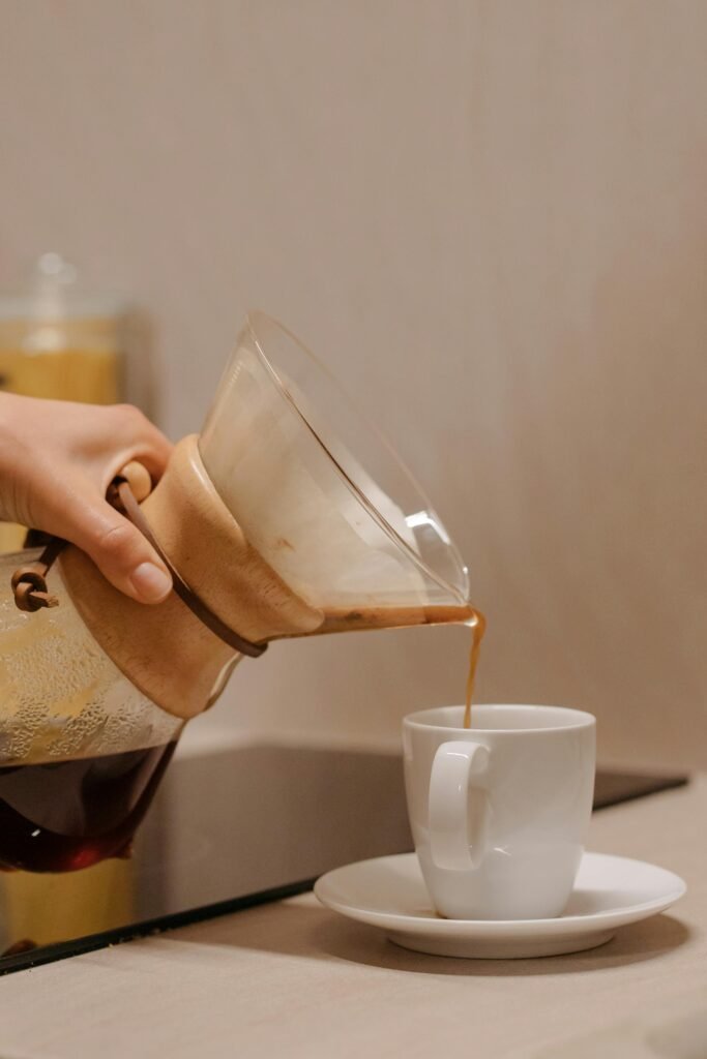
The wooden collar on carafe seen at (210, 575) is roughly 107 millimeters across.
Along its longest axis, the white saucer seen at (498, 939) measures 138 millimeters.
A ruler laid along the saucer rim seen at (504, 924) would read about 135 millimeters.
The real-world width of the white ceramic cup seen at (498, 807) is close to 81 millimeters.
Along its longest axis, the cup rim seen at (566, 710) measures 77 millimeters.
